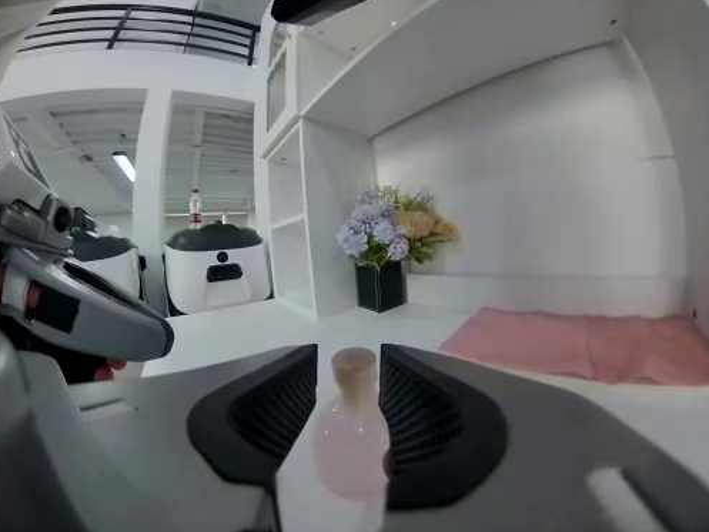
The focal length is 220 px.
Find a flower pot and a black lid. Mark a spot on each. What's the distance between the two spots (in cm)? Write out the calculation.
Flower pot: pixel (381, 287), depth ≈ 50.2 cm
Black lid: pixel (217, 237), depth ≈ 92.6 cm
Difference in the image plane ≈ 73.0 cm
Depth difference = 92.6 - 50.2 = 42.4 cm
Distance = sqrt(difference in the image plane^2 + depth difference^2) = sqrt(73.0^2 + 42.4^2) = 84.4 cm
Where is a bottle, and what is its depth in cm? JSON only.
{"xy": [194, 196], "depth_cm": 101.7}
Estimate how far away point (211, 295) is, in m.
0.88
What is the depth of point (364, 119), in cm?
53.2
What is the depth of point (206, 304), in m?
0.86
